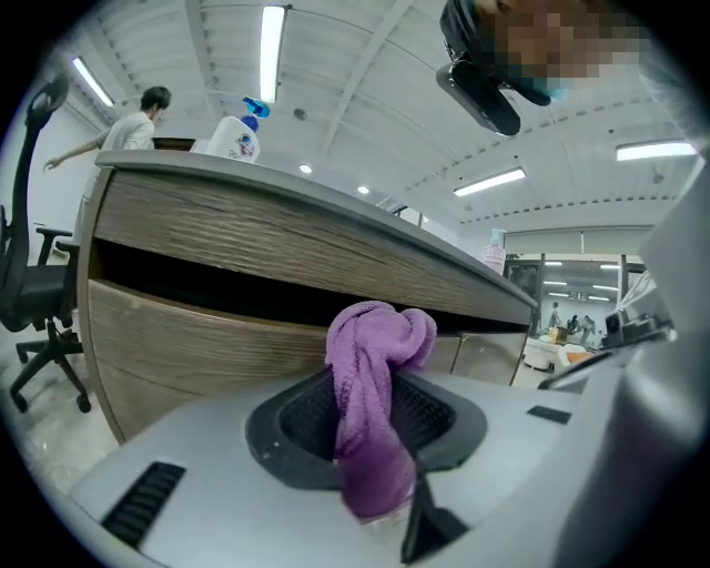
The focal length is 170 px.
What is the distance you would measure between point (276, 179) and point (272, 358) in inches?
4.50

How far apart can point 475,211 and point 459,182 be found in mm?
1198

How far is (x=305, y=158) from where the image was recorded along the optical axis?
263.4cm

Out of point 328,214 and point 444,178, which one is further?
point 444,178

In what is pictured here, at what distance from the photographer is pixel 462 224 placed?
392.4 centimetres

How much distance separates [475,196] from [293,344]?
3.922 meters

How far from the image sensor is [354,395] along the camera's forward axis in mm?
81

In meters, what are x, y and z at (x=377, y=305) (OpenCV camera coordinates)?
(0.012, 0.015, 0.105)

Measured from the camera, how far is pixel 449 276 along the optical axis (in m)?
0.160

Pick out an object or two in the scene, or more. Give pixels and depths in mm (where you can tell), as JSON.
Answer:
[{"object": "wood-grain cabinet door", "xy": [211, 332], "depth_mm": 80}, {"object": "office chair", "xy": [39, 298]}, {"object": "cloth", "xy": [372, 411], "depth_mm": 80}, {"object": "spray bottle", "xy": [237, 135]}]

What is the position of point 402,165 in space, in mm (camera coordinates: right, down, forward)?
(762, -2031, 2512)

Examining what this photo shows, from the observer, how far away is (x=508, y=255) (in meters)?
2.925

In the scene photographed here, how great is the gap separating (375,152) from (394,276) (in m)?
3.057

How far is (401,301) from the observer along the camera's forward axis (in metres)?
0.135

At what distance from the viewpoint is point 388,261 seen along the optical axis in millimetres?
128

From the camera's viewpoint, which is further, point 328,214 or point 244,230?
point 328,214

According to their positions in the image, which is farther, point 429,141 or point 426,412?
point 429,141

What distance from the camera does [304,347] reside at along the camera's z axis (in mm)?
106
